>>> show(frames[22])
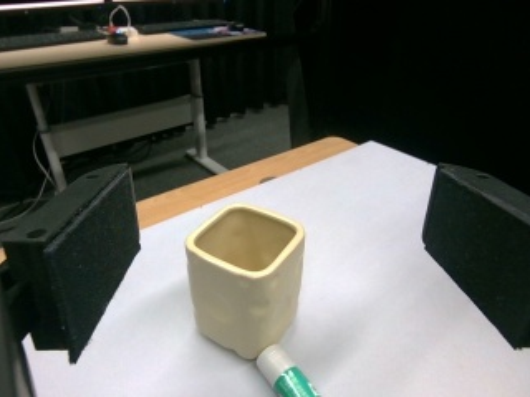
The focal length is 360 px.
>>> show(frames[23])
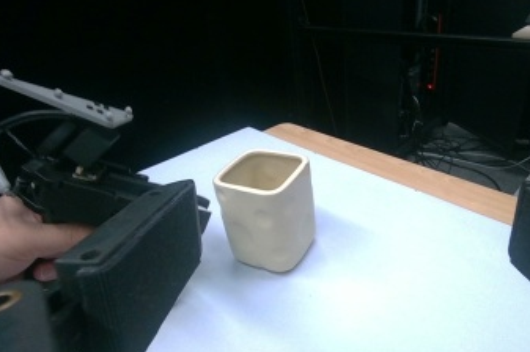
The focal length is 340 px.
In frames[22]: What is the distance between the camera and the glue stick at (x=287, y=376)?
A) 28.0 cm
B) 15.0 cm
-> A) 28.0 cm
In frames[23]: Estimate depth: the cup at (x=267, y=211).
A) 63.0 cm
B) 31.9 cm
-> B) 31.9 cm
